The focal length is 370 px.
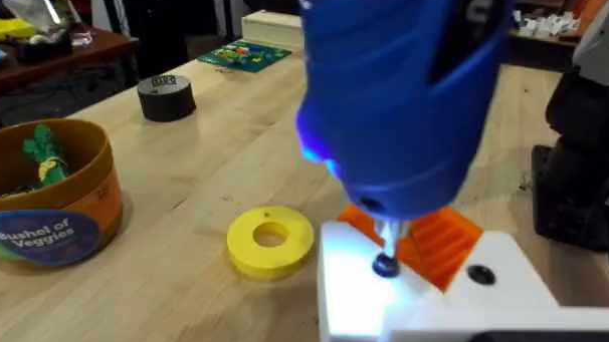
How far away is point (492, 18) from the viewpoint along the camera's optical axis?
8.8 centimetres

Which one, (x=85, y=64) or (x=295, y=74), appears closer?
(x=295, y=74)

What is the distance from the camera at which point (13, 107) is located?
276.6 cm

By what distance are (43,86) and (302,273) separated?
3603 mm

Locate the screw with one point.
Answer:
(385, 264)

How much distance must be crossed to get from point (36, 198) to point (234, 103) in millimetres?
406

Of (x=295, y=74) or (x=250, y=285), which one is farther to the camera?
(x=295, y=74)

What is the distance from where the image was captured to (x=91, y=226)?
348 millimetres

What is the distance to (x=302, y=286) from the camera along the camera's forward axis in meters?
0.342

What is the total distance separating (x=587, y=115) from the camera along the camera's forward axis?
1.173 feet

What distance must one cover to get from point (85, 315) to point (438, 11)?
14.04 inches

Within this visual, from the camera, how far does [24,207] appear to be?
0.295m

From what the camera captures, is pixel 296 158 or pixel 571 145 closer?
pixel 571 145

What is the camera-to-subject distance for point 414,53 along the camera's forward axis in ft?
0.286

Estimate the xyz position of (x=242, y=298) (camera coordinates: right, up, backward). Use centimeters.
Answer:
(-5.6, -11.6, -33.0)

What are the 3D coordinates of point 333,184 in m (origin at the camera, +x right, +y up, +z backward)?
(0.037, -0.017, -0.473)

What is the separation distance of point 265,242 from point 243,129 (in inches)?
10.09

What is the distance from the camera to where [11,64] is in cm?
110.8
